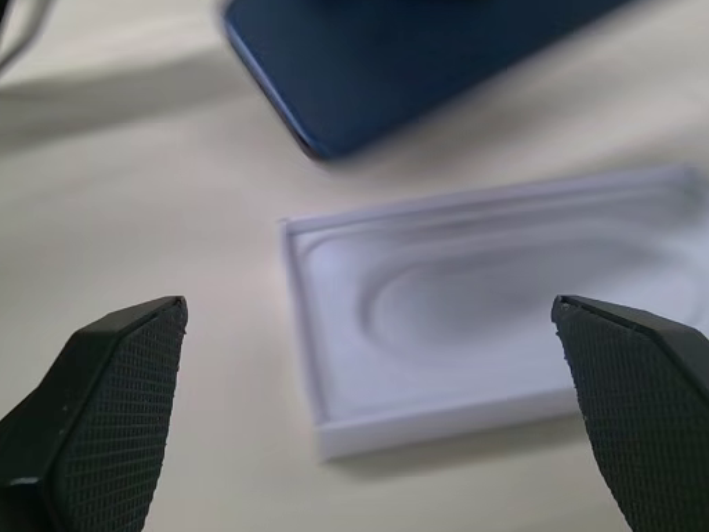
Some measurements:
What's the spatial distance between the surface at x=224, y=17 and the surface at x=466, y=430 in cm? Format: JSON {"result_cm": 14.9}
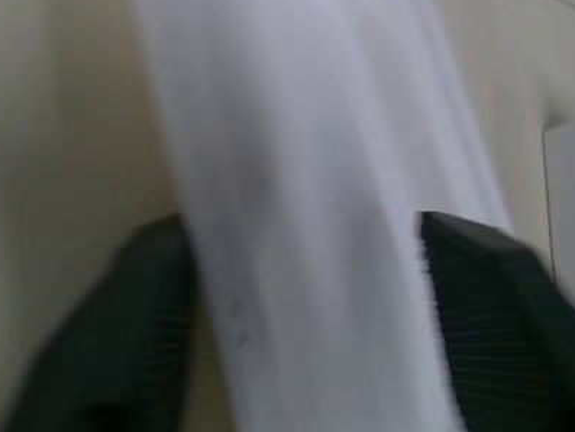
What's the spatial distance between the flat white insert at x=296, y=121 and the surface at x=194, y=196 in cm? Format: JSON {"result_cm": 3.2}
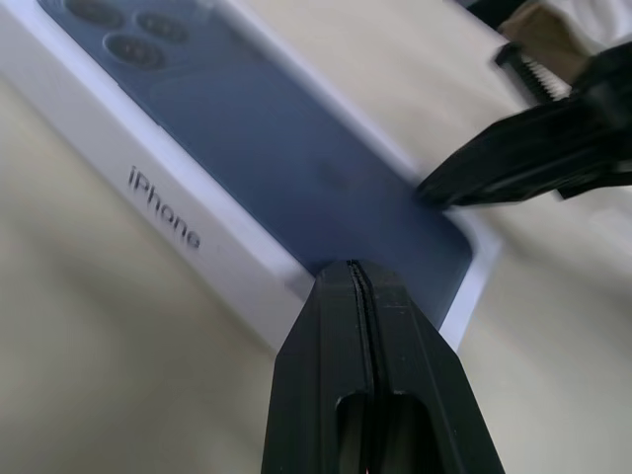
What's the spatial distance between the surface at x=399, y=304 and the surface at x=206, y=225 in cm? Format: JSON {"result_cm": 5.6}
